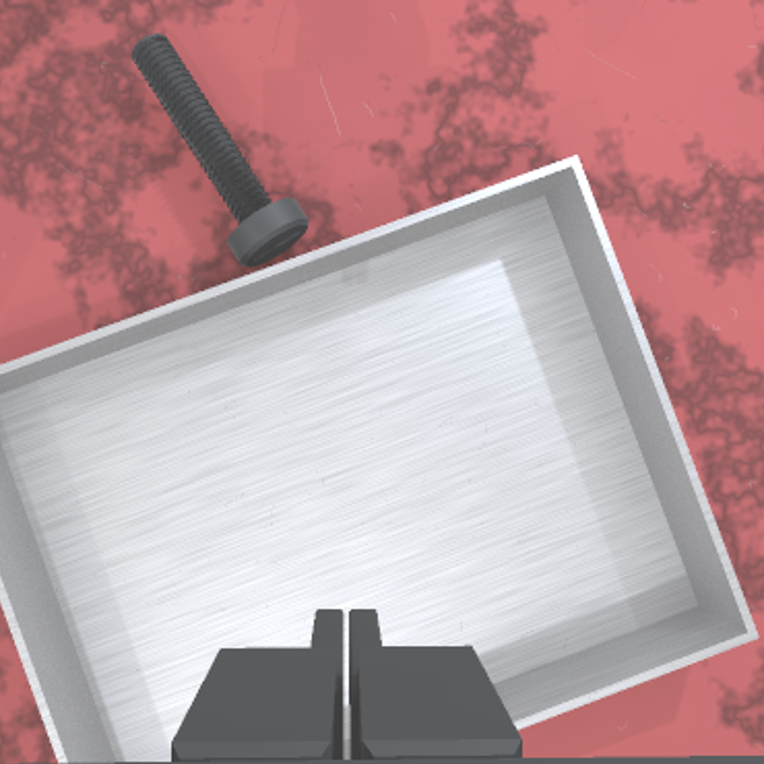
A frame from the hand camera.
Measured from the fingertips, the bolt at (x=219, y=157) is 10.2 in away.
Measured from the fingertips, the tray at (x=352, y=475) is 8.7 in away.
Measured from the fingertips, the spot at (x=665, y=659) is 9.4 in away.
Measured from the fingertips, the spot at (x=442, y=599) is 9.1 in away.
